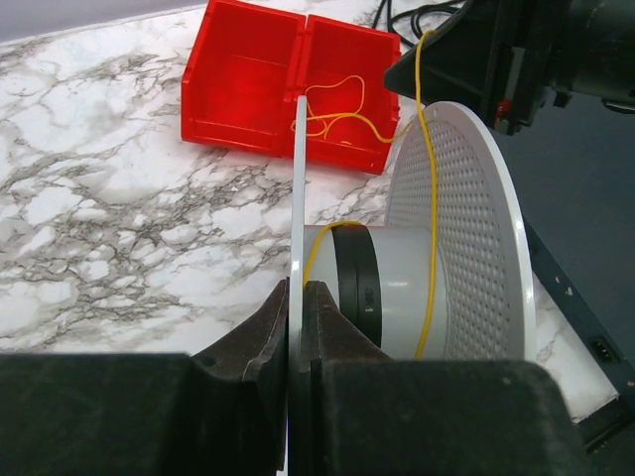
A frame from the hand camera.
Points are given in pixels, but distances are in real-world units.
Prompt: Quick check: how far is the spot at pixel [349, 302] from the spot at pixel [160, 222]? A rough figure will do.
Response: 14 inches

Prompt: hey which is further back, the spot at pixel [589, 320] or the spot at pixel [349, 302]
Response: the spot at pixel [589, 320]

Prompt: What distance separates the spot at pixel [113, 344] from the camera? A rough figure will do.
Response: 15 inches

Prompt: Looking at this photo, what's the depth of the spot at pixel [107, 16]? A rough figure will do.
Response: 21 inches

